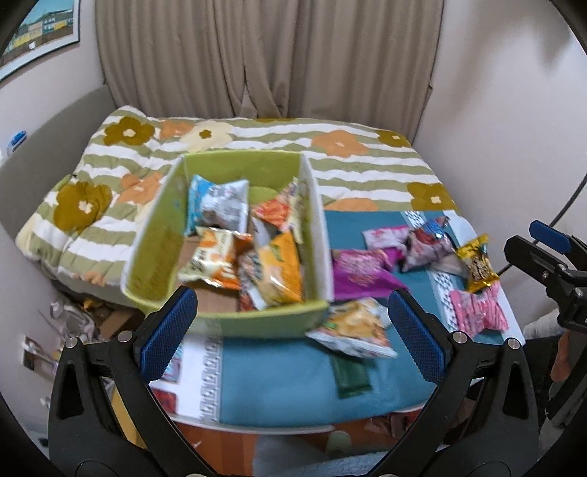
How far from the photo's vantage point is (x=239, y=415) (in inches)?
8.56

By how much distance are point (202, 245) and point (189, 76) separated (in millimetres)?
1308

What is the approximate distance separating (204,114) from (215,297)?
1.364 m

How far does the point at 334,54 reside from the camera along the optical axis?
3.300ft

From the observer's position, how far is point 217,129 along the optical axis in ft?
3.417

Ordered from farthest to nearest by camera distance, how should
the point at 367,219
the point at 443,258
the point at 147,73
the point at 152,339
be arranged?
the point at 147,73 → the point at 367,219 → the point at 443,258 → the point at 152,339

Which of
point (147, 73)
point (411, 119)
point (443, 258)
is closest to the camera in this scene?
point (443, 258)

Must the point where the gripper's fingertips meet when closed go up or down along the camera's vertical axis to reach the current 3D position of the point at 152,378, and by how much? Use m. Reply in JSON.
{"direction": "down", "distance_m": 0.020}

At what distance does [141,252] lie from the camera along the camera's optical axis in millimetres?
253

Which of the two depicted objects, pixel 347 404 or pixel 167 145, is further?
pixel 167 145

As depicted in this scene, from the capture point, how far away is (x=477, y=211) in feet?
2.670

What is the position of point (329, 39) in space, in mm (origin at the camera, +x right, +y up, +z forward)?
(202, 1037, 939)

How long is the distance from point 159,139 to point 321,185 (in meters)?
0.872

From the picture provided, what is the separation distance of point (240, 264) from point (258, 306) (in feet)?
0.240

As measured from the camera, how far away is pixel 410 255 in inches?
15.13

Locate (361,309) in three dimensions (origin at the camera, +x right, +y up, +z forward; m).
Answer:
(0.089, -0.110, 0.269)

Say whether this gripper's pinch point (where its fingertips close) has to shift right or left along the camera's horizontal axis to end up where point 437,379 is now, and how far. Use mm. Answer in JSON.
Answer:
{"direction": "right", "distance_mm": 51}

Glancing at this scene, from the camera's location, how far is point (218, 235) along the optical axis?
1.142ft

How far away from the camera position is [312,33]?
0.919 metres

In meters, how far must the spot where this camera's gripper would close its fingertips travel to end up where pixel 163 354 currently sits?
0.083

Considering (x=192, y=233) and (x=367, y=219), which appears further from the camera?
(x=367, y=219)

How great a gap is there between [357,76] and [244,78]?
0.689 m

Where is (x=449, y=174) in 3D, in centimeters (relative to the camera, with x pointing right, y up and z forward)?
(86.6, 27.9, 101.6)

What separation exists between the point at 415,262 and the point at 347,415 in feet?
0.965

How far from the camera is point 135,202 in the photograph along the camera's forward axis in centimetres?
69.5

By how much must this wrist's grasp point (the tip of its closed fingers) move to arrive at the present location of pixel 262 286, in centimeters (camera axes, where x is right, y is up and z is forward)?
(-3.9, -4.2, 14.6)
